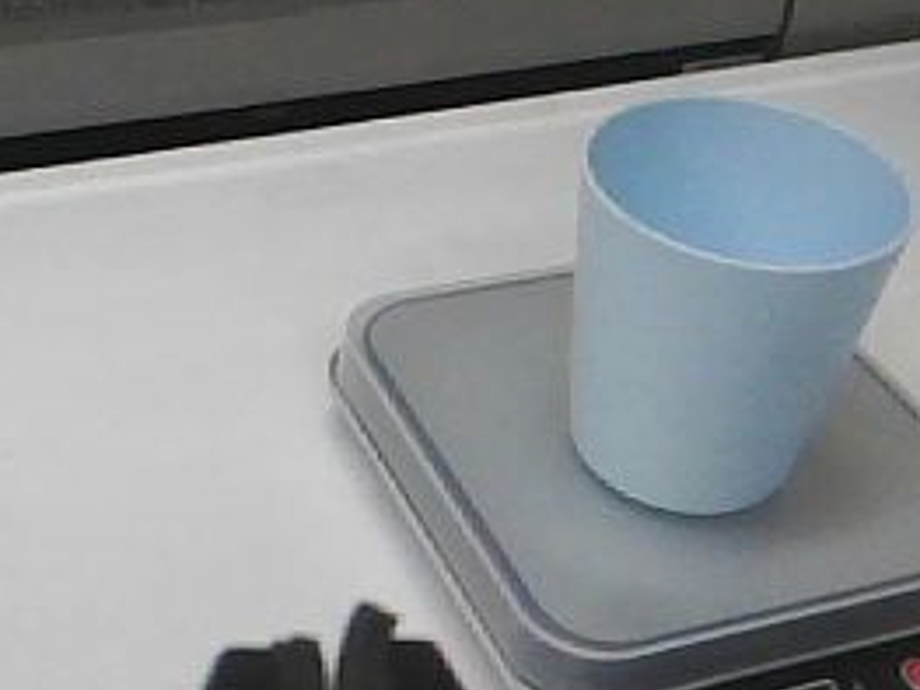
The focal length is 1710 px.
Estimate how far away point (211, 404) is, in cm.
50.4
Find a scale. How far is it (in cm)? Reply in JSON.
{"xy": [823, 684], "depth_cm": 40.2}
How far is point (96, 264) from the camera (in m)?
0.56
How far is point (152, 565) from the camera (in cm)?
44.9
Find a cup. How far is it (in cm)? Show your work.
Location: (746, 225)
Opposite edges: (611, 484), (786, 110)
Size in the image = √((786 − 611)² + (484 − 110)²) = 413 px
Actual size ≈ 10.1 cm
Distance from the camera = focal length × actual size / size in the image = 1710 × 10.1 / 413 = 41.8 cm
